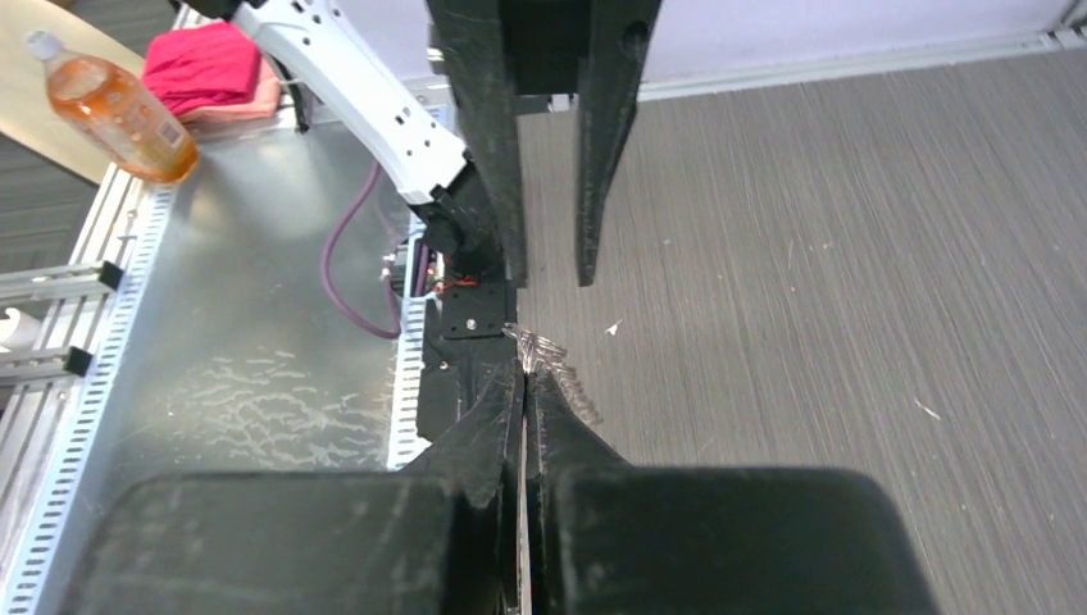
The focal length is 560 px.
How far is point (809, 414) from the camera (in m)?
0.508
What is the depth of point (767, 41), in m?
0.741
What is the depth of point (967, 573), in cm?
43.6
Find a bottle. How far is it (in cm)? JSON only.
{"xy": [100, 99], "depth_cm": 63.1}
